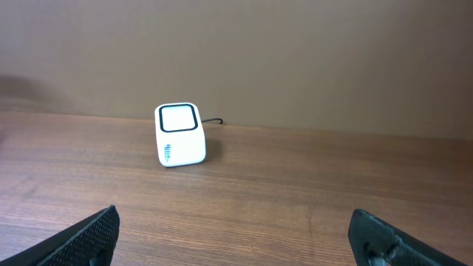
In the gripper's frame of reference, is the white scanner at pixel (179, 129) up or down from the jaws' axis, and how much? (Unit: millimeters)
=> 116 millimeters down
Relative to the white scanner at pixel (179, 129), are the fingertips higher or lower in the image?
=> lower
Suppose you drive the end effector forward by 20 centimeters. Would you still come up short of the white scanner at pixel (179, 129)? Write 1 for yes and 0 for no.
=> 1
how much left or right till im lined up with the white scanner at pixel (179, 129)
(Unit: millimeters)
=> 107 millimeters to the left
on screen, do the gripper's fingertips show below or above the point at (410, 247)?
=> above
